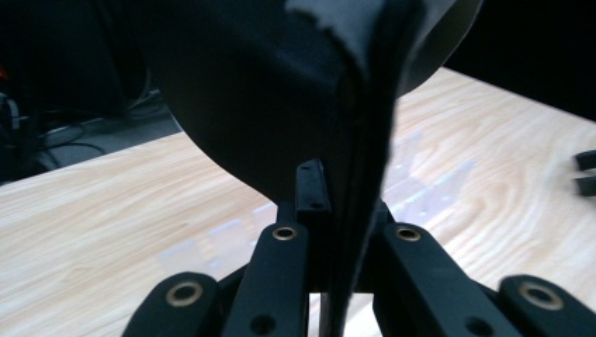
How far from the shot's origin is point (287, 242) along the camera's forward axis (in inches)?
2.80

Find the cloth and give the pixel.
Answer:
[352,141]

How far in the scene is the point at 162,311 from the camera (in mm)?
53
